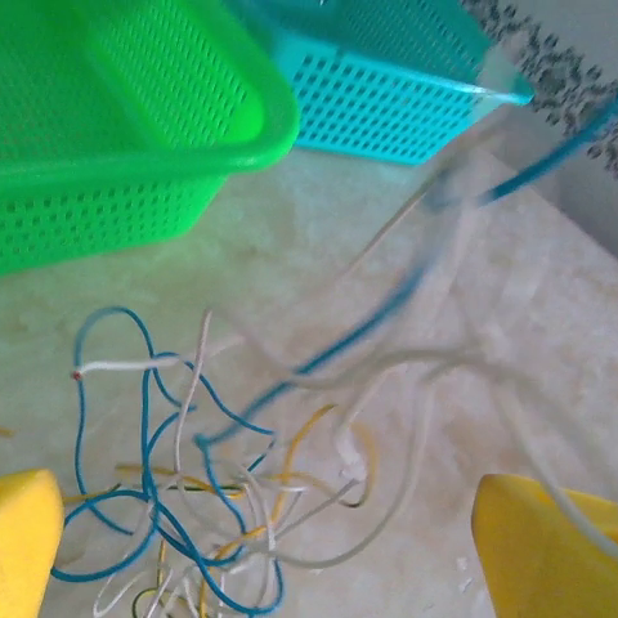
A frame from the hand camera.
Operator: Sorting the image centre and the green basket near (37, 131) by x ascending, which comes first, the object or the centre?
Robot: The object.
Operator: Looking at a transparency of this image from its reverse side, is the green basket near (37, 131) to the right or left?
Robot: Right.
